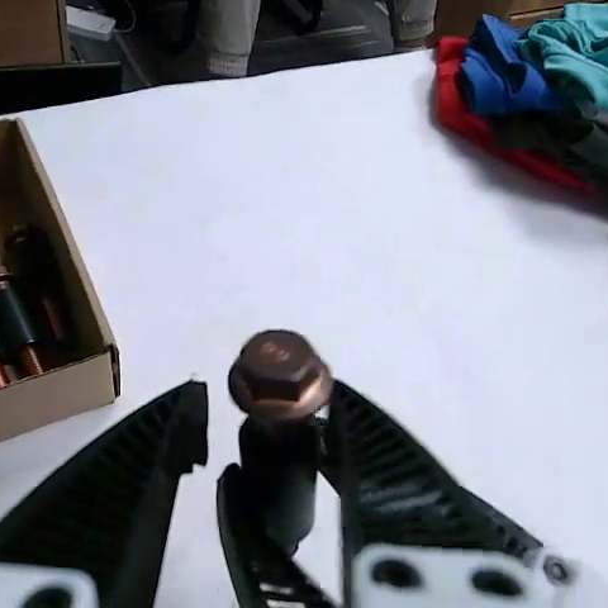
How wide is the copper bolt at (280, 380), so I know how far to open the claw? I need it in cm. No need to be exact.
2cm.
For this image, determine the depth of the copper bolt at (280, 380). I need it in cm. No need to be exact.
11cm.
